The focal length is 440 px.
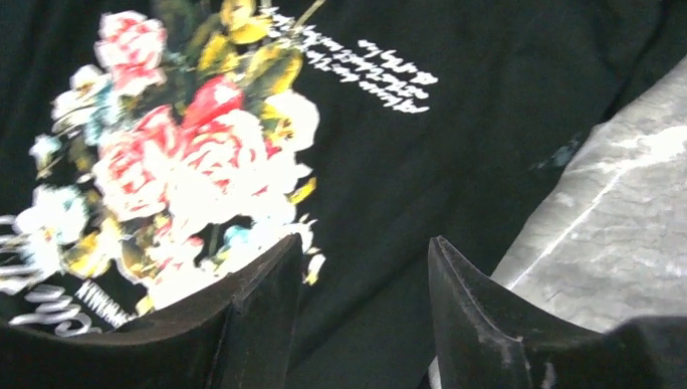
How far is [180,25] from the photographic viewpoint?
282 mm

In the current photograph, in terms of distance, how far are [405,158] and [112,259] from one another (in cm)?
20.4

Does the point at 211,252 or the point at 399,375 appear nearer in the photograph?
the point at 399,375

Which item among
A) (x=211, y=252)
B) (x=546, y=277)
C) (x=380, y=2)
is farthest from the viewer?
(x=211, y=252)

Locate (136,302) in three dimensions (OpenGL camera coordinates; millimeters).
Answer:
(-132, -69, -290)

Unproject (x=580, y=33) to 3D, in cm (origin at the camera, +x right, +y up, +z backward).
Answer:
(11.5, 7.8, -20.0)

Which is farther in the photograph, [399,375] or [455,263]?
[399,375]

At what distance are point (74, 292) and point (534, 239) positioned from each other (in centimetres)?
29.3

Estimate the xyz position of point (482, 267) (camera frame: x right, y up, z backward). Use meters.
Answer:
(0.070, -0.037, -0.213)

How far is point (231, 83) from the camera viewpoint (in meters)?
0.268

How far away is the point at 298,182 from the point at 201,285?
0.091m

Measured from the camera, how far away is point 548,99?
8.06 inches

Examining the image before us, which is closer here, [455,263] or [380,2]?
[455,263]

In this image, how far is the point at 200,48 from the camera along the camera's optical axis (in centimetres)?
27.7

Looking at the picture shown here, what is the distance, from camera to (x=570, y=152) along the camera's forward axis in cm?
19.8

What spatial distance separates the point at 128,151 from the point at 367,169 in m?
0.163

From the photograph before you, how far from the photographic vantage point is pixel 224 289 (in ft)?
0.321

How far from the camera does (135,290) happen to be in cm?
29.0

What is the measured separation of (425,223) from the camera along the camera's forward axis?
0.736 ft

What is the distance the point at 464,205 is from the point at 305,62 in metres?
0.120

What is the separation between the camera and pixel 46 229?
0.314m

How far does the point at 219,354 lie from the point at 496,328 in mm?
46

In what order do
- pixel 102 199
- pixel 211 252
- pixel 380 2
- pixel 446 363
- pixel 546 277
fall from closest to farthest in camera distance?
pixel 446 363 → pixel 546 277 → pixel 380 2 → pixel 211 252 → pixel 102 199
